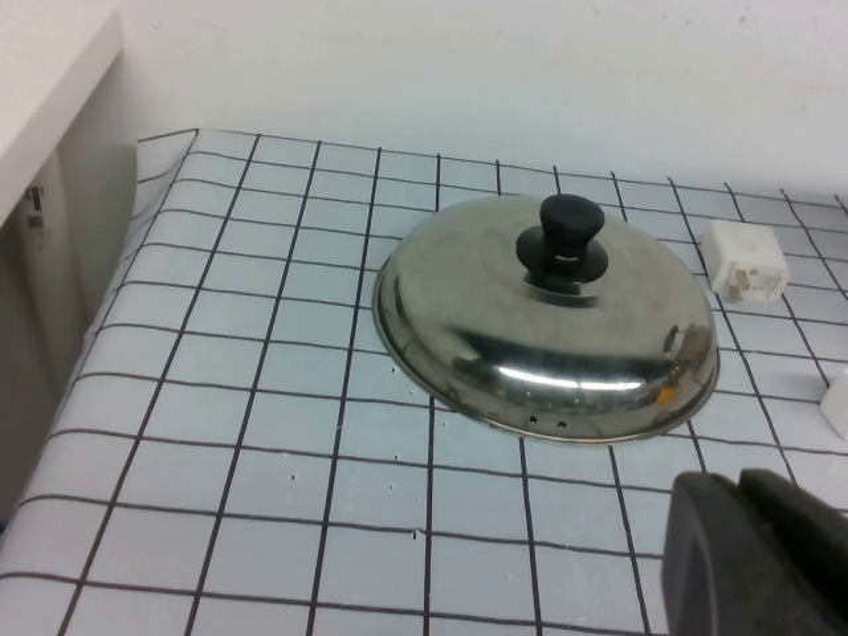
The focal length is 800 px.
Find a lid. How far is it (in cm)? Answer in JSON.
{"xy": [547, 325], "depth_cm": 45.7}
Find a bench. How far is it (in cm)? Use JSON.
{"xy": [265, 398], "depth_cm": 43.9}
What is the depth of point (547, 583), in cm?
36.9
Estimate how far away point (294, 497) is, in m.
0.389
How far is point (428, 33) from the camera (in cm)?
64.7
